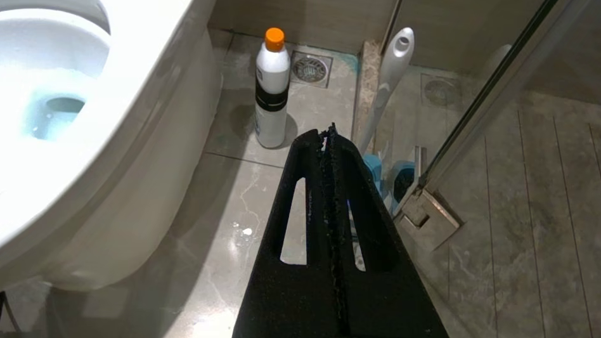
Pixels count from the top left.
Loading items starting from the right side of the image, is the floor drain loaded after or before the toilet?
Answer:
Before
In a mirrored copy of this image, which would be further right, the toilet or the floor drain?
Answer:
The toilet
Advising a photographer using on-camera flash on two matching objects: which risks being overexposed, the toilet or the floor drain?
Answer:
The toilet
